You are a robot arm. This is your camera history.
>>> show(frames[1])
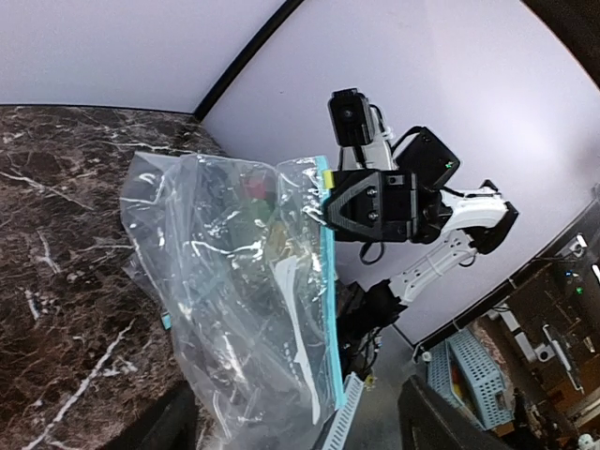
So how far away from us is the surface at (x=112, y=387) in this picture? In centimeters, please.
From the lens, the surface at (x=112, y=387) is about 29.0 cm away.
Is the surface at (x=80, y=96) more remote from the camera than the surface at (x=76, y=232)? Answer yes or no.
yes
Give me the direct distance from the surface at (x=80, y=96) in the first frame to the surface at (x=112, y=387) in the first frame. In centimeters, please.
From the surface at (x=80, y=96) in the first frame to the surface at (x=112, y=387) in the first frame it is 60.2 cm.
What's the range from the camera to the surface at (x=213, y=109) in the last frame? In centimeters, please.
The depth at the surface at (x=213, y=109) in the last frame is 99.3 cm.
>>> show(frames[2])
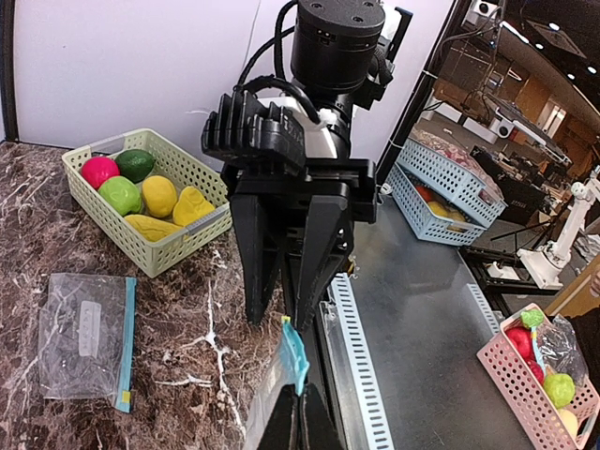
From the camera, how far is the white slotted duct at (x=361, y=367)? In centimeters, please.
The z-distance from the camera to the white slotted duct at (x=361, y=367) is 43.8 cm.
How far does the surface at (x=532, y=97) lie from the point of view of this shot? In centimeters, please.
The distance from the camera to the surface at (x=532, y=97) is 418.6 cm.
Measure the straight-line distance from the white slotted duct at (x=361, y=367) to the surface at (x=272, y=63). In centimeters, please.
Taking depth into account, the white slotted duct at (x=361, y=367) and the surface at (x=272, y=63) are 60.8 cm apart.
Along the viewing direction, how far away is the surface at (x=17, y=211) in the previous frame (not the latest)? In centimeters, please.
The surface at (x=17, y=211) in the previous frame (not the latest) has a depth from the camera of 32.3 cm.
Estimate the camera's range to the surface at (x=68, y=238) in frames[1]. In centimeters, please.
Measured from the camera, the surface at (x=68, y=238) in frames[1] is 36.9 cm away.
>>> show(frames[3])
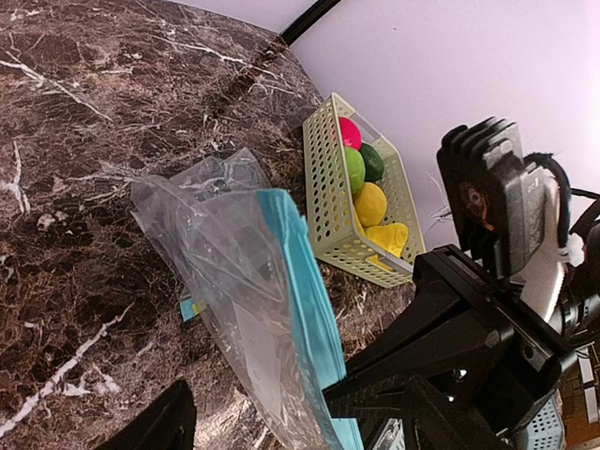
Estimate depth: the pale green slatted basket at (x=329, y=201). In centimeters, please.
The pale green slatted basket at (x=329, y=201) sits 41.4 cm from the camera.
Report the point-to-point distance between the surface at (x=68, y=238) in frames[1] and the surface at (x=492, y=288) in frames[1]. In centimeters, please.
The actual distance between the surface at (x=68, y=238) in frames[1] and the surface at (x=492, y=288) in frames[1] is close to 96.6 cm.
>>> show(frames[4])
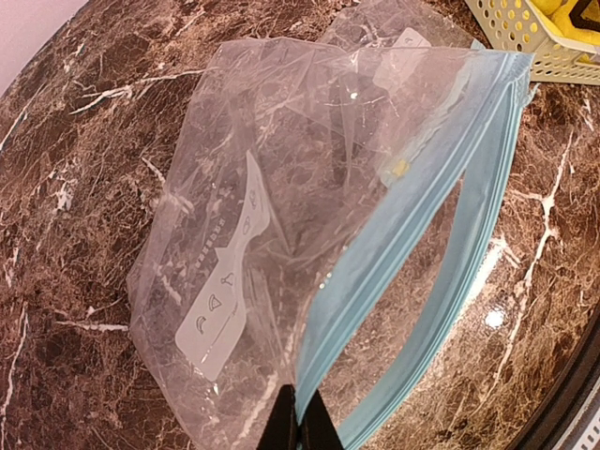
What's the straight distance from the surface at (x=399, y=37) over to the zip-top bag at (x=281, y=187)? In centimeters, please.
The distance separating the surface at (x=399, y=37) and the zip-top bag at (x=281, y=187) is roughly 18.1 cm.
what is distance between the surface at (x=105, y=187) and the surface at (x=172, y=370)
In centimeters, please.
The Euclidean distance from the surface at (x=105, y=187) to the surface at (x=172, y=370) measures 16.7 cm.
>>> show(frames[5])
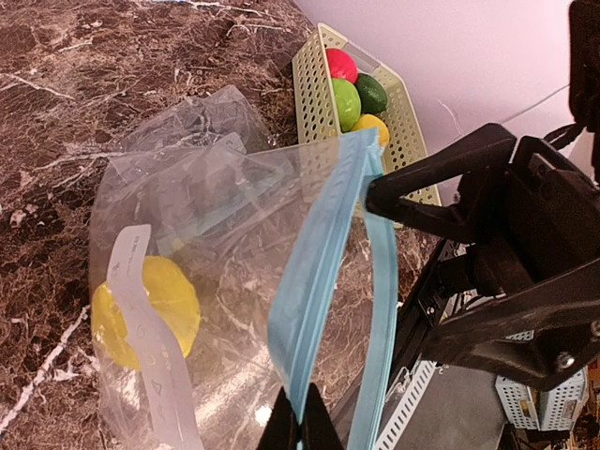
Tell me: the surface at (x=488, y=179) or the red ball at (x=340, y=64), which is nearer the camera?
Of the two, the surface at (x=488, y=179) and the red ball at (x=340, y=64), the one nearest the camera is the surface at (x=488, y=179).
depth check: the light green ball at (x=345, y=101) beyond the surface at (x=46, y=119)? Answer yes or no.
yes
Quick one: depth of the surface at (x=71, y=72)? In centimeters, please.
The surface at (x=71, y=72) appears at a camera distance of 25.6 cm.
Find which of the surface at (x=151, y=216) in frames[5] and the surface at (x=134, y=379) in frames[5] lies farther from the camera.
When the surface at (x=151, y=216) in frames[5] and the surface at (x=134, y=379) in frames[5] are compared by camera distance, the farther is the surface at (x=151, y=216) in frames[5].
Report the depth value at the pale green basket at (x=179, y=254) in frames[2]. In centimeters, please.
The camera is separated from the pale green basket at (x=179, y=254) in frames[2] by 47.4 cm.
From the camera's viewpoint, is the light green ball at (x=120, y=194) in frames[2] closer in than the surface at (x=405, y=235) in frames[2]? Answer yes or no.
yes
